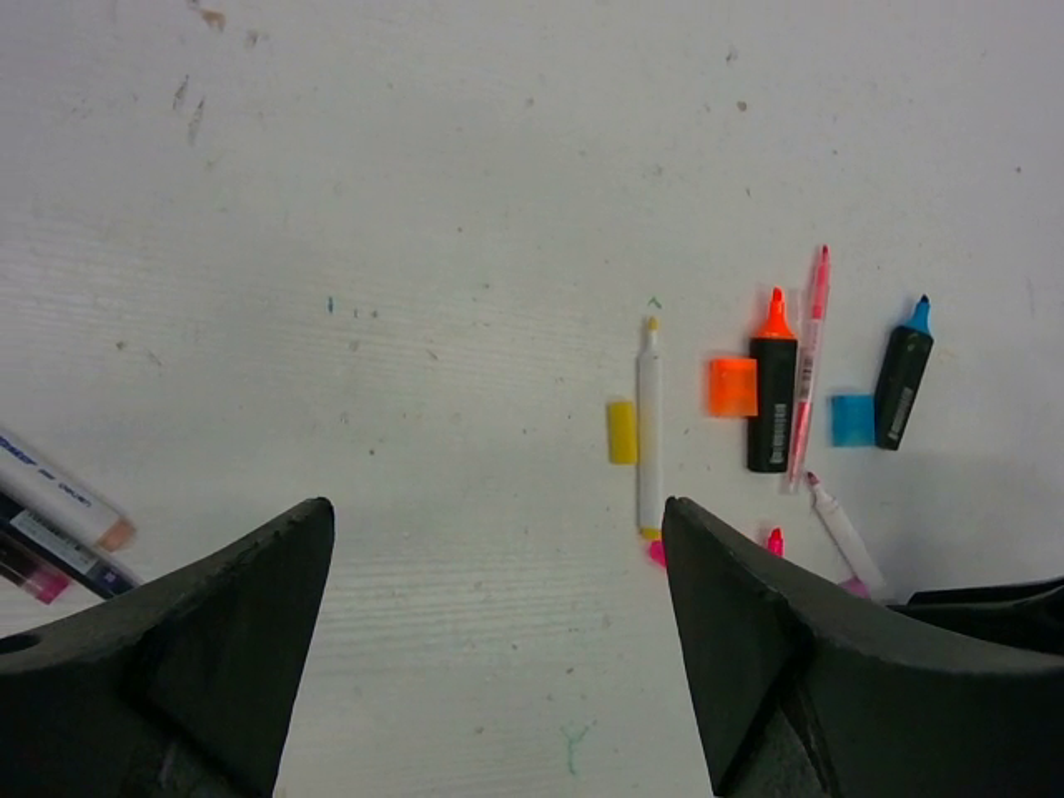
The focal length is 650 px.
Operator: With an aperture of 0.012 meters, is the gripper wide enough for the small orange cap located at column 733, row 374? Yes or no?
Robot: No.
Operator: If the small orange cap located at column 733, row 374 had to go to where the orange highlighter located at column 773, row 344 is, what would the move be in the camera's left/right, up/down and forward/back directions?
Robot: Right: 0.023 meters / up: 0.016 meters / forward: 0.006 meters.
